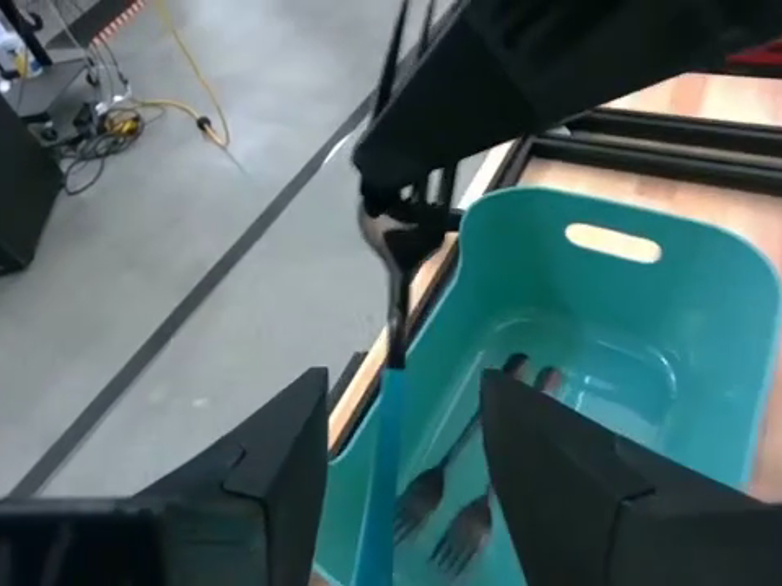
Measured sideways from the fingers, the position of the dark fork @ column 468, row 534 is 60 millimeters right.
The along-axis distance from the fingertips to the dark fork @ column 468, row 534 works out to 170 millimeters.
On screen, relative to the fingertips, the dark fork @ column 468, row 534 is lower.
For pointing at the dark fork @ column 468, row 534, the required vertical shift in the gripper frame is down.
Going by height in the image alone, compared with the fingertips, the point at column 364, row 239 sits higher.
